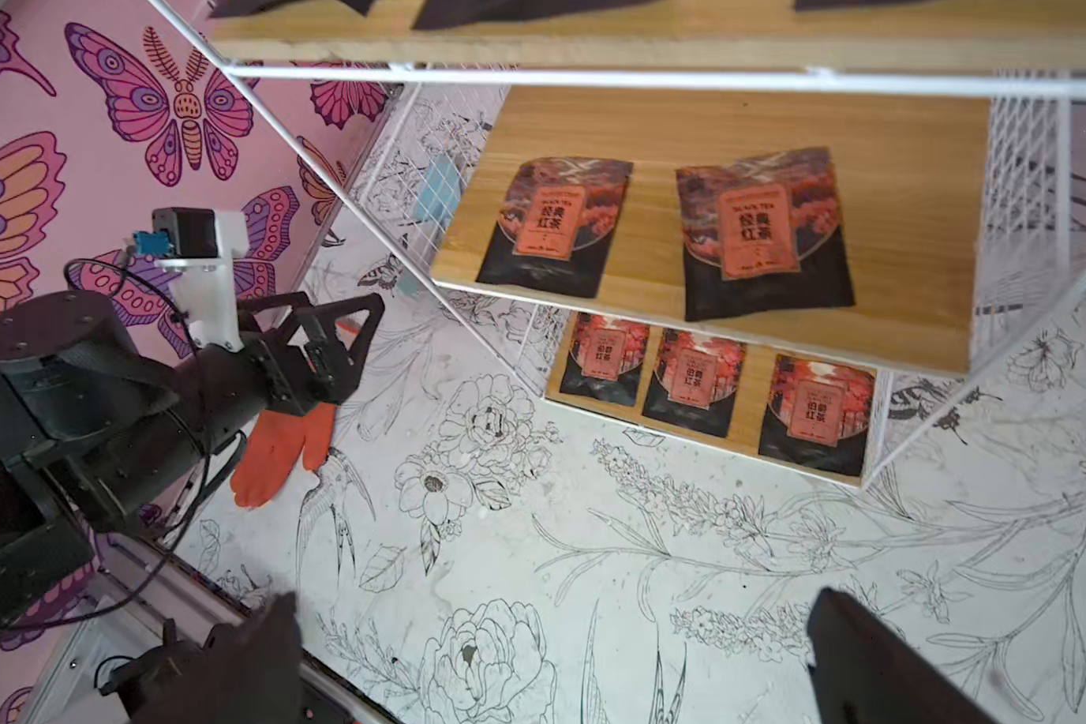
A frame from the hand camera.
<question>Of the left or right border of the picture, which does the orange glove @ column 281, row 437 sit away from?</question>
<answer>right</answer>
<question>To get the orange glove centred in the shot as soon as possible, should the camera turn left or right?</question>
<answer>left</answer>
